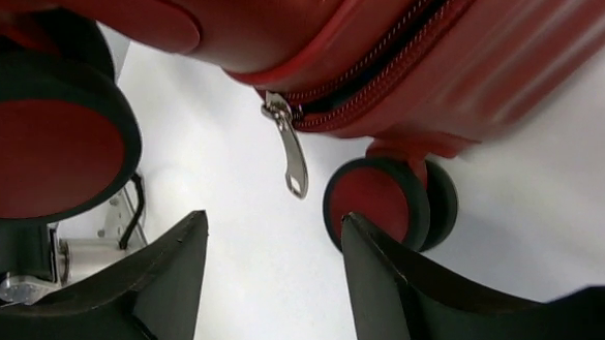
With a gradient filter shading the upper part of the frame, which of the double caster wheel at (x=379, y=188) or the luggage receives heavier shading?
The luggage.

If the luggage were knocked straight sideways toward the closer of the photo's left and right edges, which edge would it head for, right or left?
Right.

